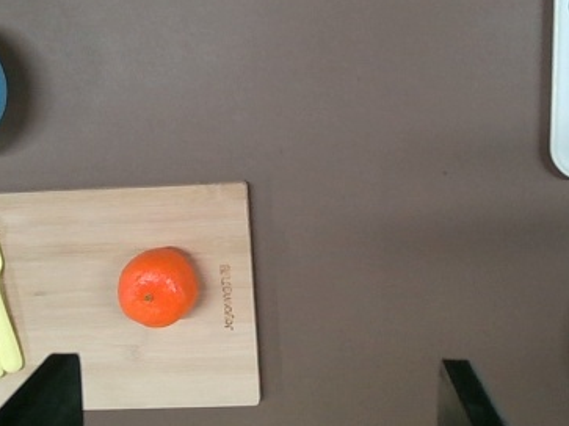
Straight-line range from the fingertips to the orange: 426 millimeters.
